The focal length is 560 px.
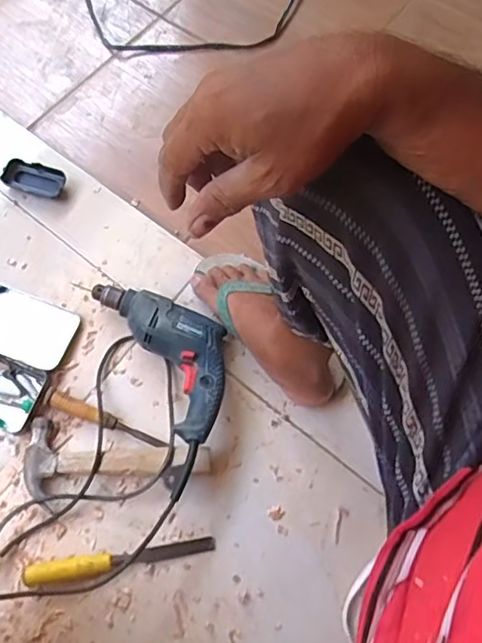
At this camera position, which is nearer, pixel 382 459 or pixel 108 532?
pixel 382 459

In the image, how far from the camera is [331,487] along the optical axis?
2.603 ft

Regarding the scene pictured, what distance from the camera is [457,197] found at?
36.1cm

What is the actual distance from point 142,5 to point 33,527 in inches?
41.11

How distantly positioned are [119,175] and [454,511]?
0.81m

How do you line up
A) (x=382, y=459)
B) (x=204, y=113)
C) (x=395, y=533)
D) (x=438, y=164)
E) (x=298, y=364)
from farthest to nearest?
(x=298, y=364) → (x=382, y=459) → (x=395, y=533) → (x=438, y=164) → (x=204, y=113)

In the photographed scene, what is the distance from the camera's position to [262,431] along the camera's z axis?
818 mm

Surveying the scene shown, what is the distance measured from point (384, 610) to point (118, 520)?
0.45m

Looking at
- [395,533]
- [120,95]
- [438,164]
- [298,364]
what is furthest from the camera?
[120,95]

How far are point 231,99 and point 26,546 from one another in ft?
2.24

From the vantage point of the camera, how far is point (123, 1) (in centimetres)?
115.4

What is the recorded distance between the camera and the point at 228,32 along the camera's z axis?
1099mm

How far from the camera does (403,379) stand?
415mm

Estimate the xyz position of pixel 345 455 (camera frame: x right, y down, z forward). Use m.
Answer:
(0.141, 0.180, 0.807)

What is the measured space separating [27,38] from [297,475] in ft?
3.36

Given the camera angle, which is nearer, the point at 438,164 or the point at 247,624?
the point at 438,164

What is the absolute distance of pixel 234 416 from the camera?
2.701 ft

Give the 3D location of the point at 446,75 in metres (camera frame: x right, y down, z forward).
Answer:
(0.114, -0.136, 0.304)

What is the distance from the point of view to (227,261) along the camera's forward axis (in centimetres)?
86.9

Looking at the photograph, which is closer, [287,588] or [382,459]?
[382,459]

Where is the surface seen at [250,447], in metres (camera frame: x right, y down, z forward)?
(0.012, 0.173, 0.810)

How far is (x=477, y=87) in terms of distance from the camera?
0.32 meters

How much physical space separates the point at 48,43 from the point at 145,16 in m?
0.22
